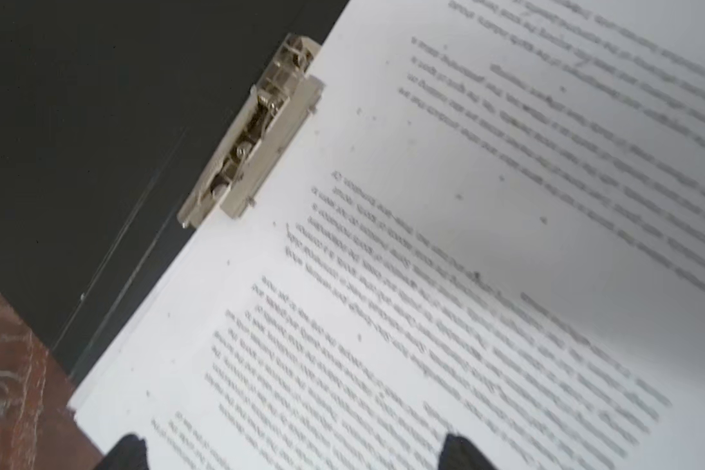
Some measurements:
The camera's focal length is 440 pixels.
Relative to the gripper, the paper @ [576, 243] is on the right.
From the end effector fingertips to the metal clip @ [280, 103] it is 0.147m.
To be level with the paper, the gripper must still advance 0.078m.
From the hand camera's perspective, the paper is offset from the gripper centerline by 0.003m up.
